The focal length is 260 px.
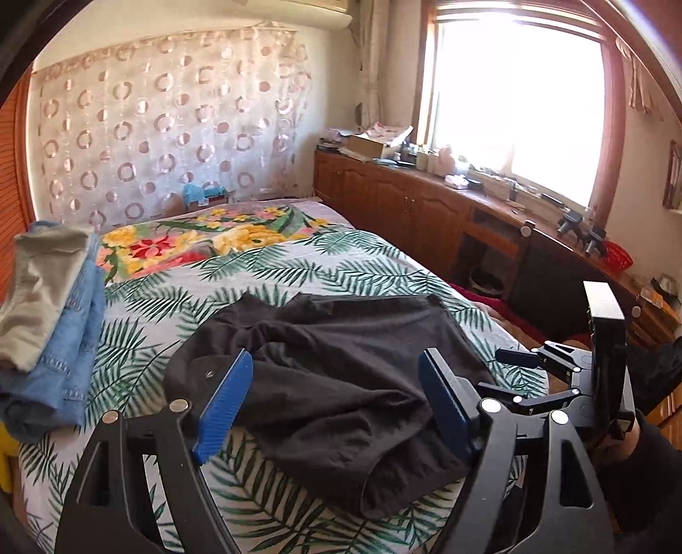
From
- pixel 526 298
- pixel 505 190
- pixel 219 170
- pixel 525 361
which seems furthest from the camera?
pixel 219 170

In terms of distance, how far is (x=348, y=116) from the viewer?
2030 millimetres

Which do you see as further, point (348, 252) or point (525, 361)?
point (348, 252)

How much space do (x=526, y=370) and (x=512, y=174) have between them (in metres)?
1.58

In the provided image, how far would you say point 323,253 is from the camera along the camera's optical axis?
0.45 metres

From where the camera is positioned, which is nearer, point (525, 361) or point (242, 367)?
point (242, 367)

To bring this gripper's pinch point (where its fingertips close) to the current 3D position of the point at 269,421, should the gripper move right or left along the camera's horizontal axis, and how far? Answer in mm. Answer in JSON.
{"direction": "left", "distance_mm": 55}

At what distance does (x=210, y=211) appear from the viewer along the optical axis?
4.084 feet

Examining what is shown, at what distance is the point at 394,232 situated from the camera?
1.67 metres

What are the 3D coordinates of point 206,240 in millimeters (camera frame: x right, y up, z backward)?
(-529, 187, -982)

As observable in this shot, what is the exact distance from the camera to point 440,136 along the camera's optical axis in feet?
5.26

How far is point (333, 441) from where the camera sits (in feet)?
0.63

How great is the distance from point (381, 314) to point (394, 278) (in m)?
0.10

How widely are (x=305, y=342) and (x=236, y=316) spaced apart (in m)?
0.09

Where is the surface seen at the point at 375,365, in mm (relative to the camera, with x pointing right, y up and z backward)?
(41, -79, -257)

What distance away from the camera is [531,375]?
25.6 centimetres

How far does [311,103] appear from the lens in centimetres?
179.8

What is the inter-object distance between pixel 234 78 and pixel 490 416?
7.127 feet

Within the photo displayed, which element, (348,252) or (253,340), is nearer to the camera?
(253,340)

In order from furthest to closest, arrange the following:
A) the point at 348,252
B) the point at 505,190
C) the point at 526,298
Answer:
the point at 505,190, the point at 526,298, the point at 348,252

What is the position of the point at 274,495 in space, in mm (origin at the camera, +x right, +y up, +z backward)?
(-46, -161, -152)

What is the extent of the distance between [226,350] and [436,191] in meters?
1.41

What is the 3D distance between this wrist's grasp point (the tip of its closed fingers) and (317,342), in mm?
140

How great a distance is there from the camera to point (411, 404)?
223 millimetres

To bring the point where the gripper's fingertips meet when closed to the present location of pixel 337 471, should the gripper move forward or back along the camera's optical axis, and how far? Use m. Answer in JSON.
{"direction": "forward", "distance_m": 0.031}

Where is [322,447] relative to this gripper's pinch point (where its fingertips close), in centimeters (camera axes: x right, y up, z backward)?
(-1.0, -9.7, -5.7)

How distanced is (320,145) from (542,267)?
1984mm
